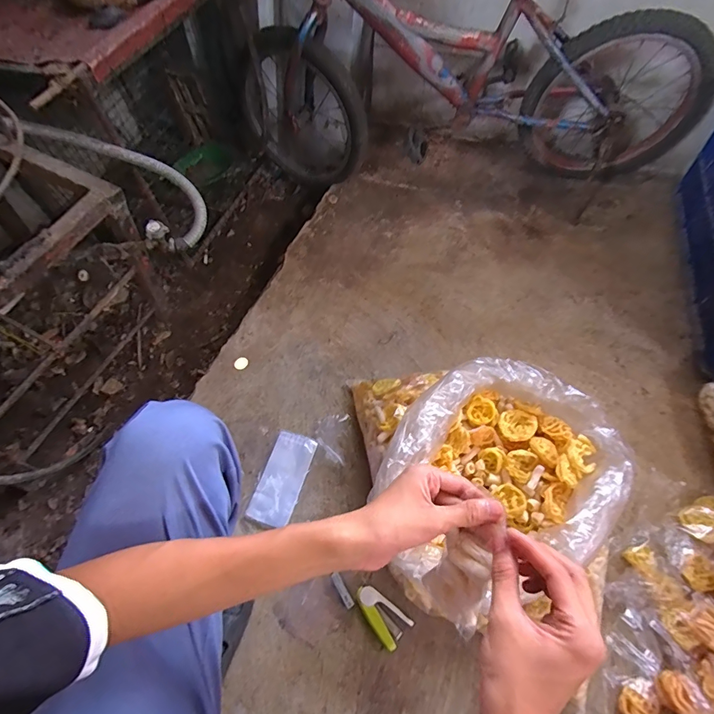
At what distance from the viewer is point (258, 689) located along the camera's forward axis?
1.873 feet

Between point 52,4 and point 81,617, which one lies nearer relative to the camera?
point 81,617

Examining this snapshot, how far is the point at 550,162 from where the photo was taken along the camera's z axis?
1022 mm

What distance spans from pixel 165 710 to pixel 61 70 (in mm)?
920

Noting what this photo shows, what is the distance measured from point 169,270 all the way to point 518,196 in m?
0.905

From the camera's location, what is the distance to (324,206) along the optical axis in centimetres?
106.1

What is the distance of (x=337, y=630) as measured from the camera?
0.603m

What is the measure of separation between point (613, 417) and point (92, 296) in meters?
1.183

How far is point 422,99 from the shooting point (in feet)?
3.682

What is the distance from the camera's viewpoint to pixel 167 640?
1.188ft

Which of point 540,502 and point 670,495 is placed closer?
point 540,502

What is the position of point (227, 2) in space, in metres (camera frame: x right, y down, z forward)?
(-0.300, -0.821, 0.951)

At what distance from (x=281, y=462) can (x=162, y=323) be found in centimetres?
48.7

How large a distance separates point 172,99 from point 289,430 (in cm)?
105.9

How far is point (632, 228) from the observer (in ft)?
3.190

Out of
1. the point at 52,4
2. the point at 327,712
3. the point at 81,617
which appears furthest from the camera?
the point at 52,4

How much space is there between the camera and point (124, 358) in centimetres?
94.0

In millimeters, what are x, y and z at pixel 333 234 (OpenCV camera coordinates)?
(-58, -301, 1008)

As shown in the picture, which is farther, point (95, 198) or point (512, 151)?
point (512, 151)

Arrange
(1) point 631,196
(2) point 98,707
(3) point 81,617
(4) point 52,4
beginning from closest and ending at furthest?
1. (3) point 81,617
2. (2) point 98,707
3. (4) point 52,4
4. (1) point 631,196

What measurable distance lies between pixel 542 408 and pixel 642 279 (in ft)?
1.554

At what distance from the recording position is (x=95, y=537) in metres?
0.371

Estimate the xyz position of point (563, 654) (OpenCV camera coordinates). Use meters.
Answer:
(0.137, 0.198, 0.272)
